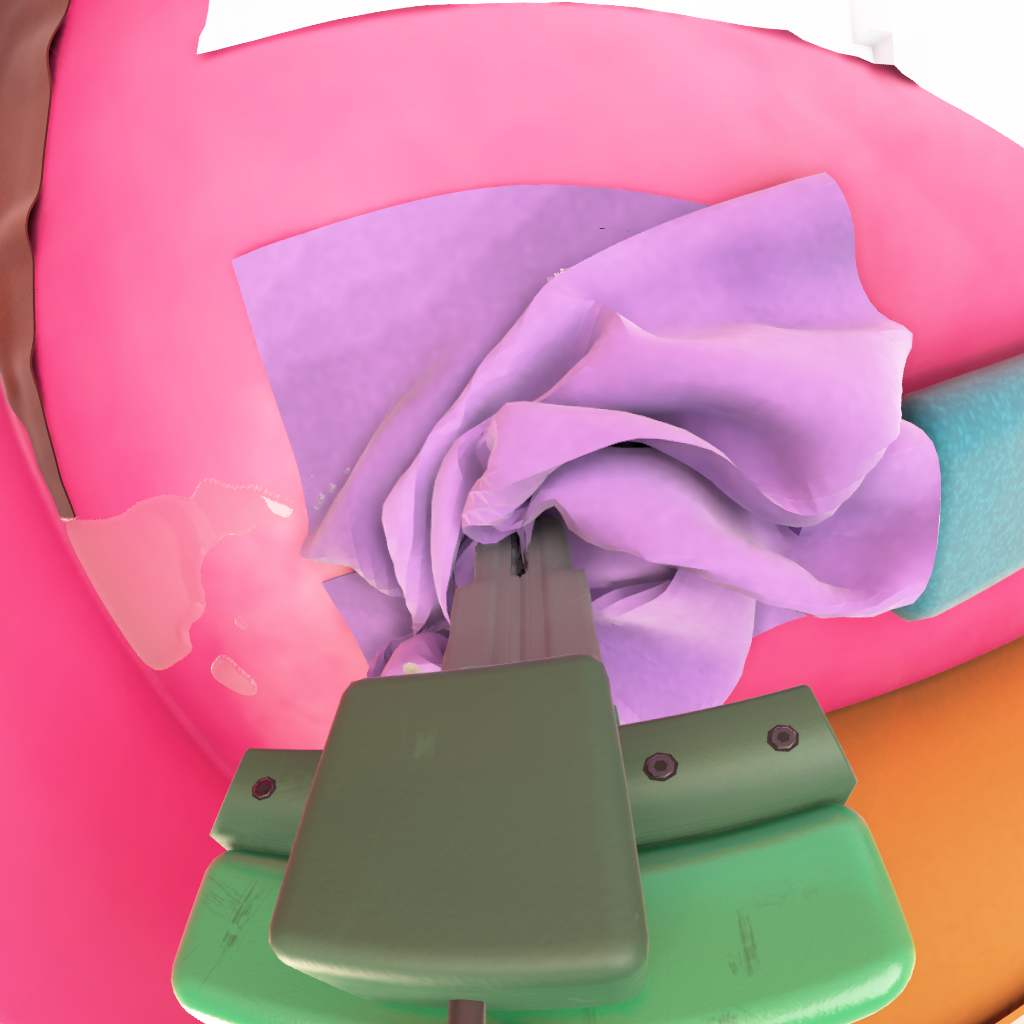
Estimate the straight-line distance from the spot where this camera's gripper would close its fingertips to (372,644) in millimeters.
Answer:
74

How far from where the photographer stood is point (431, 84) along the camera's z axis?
102 millimetres

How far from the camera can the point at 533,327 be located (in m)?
0.123

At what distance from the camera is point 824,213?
0.325 feet

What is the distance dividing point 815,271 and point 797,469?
6.2cm

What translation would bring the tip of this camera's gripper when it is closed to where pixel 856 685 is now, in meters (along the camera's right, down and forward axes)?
(0.164, 0.070, 0.044)

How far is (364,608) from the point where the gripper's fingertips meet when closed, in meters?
0.066

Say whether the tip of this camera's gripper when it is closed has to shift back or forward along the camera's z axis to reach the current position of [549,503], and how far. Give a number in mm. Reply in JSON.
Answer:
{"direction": "back", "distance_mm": 39}

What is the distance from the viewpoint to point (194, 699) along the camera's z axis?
21.6 centimetres

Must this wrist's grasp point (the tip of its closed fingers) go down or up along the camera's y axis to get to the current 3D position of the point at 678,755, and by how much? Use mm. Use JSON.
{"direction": "down", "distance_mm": 18}

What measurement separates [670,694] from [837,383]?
0.115 metres

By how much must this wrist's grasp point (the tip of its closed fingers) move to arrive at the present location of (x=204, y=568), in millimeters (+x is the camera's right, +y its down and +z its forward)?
(-126, 7, 18)

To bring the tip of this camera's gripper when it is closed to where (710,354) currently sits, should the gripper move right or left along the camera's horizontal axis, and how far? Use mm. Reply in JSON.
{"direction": "right", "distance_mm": 37}

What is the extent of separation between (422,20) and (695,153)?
0.084 m

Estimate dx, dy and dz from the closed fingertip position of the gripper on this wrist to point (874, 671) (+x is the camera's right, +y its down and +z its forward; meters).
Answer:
(0.172, 0.063, 0.040)

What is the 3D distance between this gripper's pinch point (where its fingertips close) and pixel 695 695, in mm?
78

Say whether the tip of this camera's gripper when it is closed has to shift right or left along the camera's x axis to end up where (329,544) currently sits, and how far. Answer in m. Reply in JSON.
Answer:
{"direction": "left", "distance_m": 0.061}

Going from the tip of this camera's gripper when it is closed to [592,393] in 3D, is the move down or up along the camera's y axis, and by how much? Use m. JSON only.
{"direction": "up", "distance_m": 0.042}

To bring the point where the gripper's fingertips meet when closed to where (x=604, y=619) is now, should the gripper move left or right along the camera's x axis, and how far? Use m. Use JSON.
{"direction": "right", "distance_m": 0.025}

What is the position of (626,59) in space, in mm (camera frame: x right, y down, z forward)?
(31, -122, 97)
